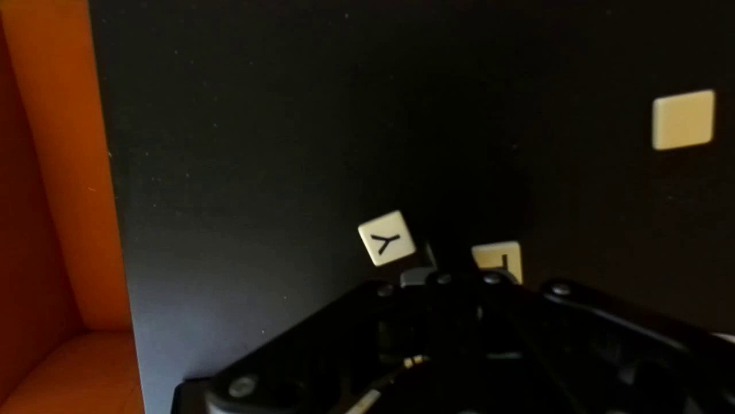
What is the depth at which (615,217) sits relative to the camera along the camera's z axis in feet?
0.554

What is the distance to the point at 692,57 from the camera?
0.150 meters

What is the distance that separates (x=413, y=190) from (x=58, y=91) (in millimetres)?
666

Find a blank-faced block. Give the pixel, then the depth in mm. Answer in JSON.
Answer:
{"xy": [684, 119], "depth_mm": 155}

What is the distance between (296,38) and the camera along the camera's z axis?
0.156m

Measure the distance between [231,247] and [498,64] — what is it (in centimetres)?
13.2

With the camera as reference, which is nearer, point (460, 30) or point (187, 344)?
point (460, 30)

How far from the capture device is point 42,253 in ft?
2.247

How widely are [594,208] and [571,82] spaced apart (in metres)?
0.051

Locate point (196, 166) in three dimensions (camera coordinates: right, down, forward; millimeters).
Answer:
(-71, -18, 174)

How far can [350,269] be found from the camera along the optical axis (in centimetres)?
18.4

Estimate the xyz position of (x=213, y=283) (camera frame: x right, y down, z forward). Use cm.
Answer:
(-7.1, 3.3, 19.0)

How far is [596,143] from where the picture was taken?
161 millimetres

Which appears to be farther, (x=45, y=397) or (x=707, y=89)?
(x=45, y=397)

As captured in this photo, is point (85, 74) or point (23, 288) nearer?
point (85, 74)

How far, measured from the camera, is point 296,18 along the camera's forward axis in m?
0.154

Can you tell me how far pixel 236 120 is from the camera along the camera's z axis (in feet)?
0.547

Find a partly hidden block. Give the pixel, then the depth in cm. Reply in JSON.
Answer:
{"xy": [498, 258], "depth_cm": 17.6}

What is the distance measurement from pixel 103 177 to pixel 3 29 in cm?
23.6
